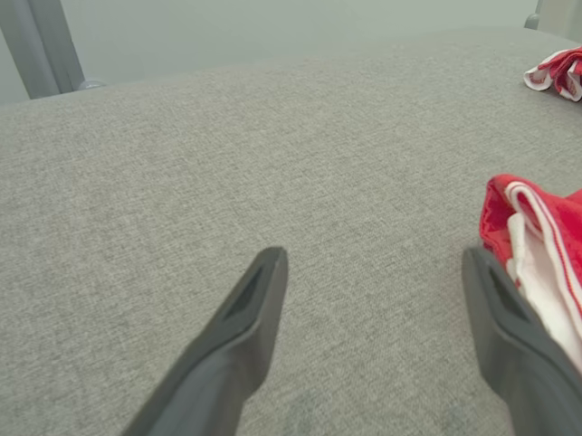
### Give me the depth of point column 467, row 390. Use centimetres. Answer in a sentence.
From the lens, point column 467, row 390 is about 13.9 cm away.

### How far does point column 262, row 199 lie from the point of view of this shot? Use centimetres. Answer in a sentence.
The distance from the camera to point column 262, row 199 is 21.4 cm.

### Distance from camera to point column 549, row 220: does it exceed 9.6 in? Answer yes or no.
no

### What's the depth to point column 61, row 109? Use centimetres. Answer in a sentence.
Point column 61, row 109 has a depth from the camera of 31.3 cm.

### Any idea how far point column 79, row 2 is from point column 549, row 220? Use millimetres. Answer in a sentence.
In the real scene, point column 79, row 2 and point column 549, row 220 are separated by 632 mm, point to point.

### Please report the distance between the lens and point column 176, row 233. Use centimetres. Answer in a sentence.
The estimated depth of point column 176, row 233 from the camera is 19.7 cm.

